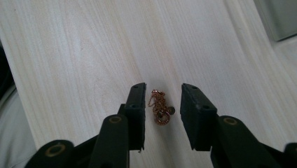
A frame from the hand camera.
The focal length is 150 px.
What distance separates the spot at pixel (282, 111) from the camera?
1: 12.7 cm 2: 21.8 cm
1
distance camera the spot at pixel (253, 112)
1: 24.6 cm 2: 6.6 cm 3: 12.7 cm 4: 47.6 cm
3
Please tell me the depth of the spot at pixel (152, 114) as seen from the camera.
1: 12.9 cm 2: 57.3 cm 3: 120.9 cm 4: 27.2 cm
1
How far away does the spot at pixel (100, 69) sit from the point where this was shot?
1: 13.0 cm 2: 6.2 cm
1
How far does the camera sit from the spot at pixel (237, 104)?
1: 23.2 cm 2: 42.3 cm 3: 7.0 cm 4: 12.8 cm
4
